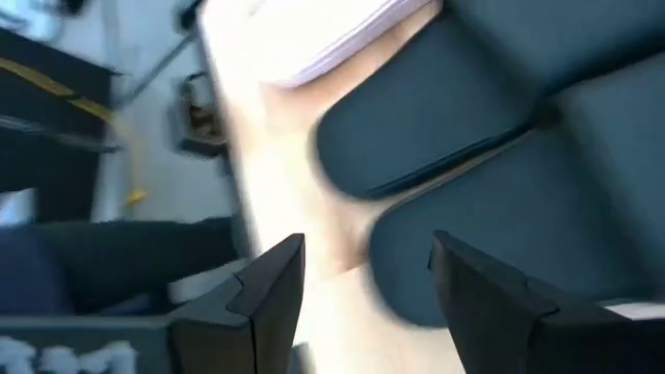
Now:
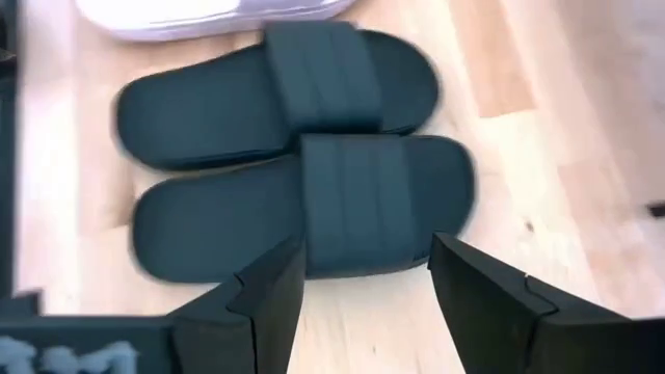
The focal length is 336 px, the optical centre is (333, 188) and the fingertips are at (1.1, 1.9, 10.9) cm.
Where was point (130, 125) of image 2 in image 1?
[333, 164]
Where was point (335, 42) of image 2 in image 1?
out of view
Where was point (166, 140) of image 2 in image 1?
[373, 166]
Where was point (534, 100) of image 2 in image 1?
out of view
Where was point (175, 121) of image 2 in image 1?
[374, 142]
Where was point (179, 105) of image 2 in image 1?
[372, 124]
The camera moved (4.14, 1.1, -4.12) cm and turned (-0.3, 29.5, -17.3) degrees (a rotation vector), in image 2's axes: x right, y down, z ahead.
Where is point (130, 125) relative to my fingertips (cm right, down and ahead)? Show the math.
In image 1: (333, 164)
Lens distortion: small, but the shift is too small to rely on once the turn is undone
Depth by eye ≈ 23.9 cm
Right of the camera ≈ -14.6 cm
Down from the camera ≈ -4.6 cm
From the fingertips = (right, down, depth) - fingertips = (-14.6, -4.6, 23.9) - (1.1, 1.9, 10.9) = (-15.7, -6.5, 13.0) cm
Between the fingers? no
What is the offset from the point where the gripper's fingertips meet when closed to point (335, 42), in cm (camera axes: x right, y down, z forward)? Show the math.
In image 1: out of view, so can't triangulate
Depth by eye ≈ 22.8 cm
Right of the camera = (x - centre x) × depth / focal length = (335 - 333) × 22.8 / 336 = 0.1 cm
Down from the camera = (y - centre y) × depth / focal length = (42 - 188) × 22.8 / 336 = -9.9 cm
From the fingertips = (right, down, depth) - fingertips = (0.1, -9.9, 22.8) - (1.1, 1.9, 10.9) = (-1.0, -11.8, 11.9) cm
Between the fingers? no
